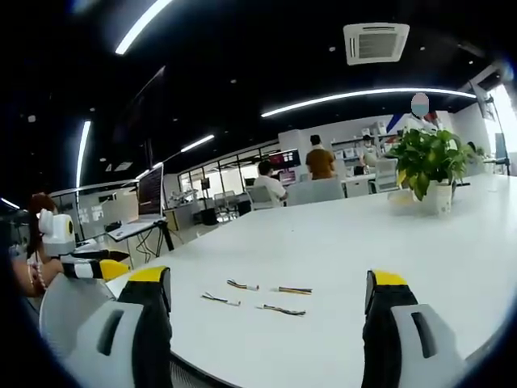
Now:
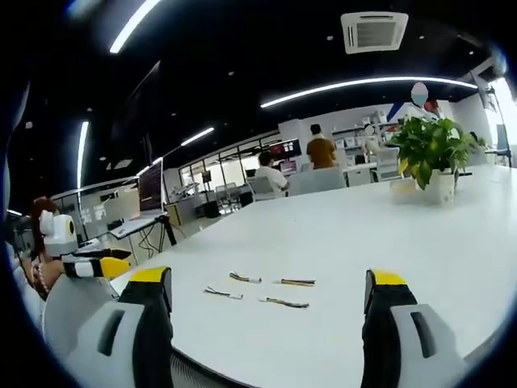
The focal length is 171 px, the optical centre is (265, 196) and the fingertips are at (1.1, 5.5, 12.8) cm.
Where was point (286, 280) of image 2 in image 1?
[283, 288]
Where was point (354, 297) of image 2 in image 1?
[352, 306]
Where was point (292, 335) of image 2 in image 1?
[289, 341]
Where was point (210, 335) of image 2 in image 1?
[207, 339]
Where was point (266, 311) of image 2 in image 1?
[263, 318]
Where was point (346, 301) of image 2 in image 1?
[343, 308]
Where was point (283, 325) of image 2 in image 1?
[280, 331]
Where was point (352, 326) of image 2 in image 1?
[350, 332]
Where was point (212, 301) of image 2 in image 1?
[210, 306]
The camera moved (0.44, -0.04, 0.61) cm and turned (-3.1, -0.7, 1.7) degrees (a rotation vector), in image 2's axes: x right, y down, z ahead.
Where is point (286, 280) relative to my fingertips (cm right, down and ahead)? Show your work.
Match in image 1: (283, 288)
Lens distortion: too large to triangulate
Estimated depth ≈ 31.5 cm
Right of the camera ≈ 4.3 cm
Down from the camera ≈ 16.9 cm
Offset = (right, down, depth) − fingertips = (4.3, 16.9, 31.5) − (1.1, 5.5, 12.8) = (3.2, 11.4, 18.7) cm
Between the fingers? no
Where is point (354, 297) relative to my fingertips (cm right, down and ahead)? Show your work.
Match in image 1: (352, 306)
Lens distortion: too large to triangulate
Estimated depth ≈ 21.0 cm
Right of the camera ≈ 14.2 cm
Down from the camera ≈ 16.1 cm
Offset = (right, down, depth) − fingertips = (14.2, 16.1, 21.0) − (1.1, 5.5, 12.8) = (13.1, 10.6, 8.2) cm
Between the fingers? no
